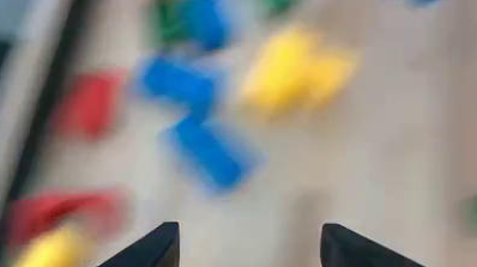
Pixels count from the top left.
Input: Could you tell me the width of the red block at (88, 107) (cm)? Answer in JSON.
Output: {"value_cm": 4}
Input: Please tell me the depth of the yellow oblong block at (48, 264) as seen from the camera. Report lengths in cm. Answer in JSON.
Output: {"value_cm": 26}
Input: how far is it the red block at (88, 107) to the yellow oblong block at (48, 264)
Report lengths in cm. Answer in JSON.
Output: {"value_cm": 12}
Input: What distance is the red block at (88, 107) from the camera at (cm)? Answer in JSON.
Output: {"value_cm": 30}
